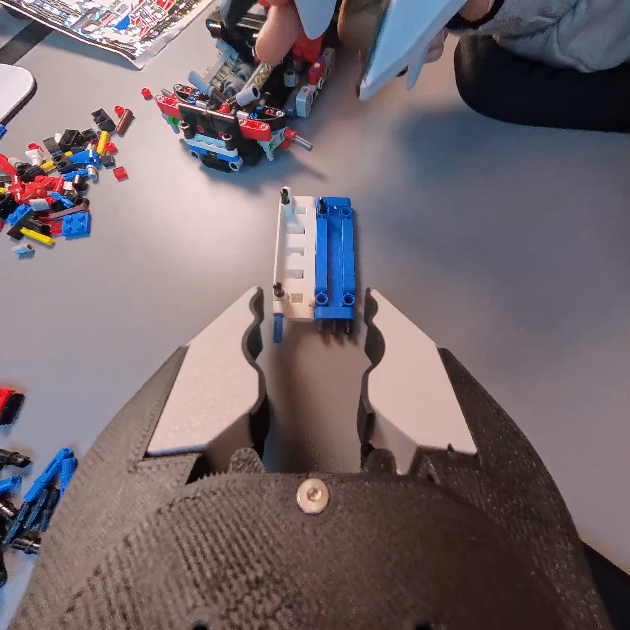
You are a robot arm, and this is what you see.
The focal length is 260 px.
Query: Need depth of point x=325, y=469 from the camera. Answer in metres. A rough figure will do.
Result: It's 0.13 m away.
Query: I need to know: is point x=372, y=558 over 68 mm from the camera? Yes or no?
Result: No.
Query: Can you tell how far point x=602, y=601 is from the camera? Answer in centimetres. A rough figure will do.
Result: Maybe 10 cm.
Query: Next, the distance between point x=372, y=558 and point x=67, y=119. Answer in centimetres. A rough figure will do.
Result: I'd say 34 cm.
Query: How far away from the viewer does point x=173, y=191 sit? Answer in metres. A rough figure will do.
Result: Maybe 0.19 m.
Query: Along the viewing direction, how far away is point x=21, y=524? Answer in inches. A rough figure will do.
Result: 5 in from the camera.
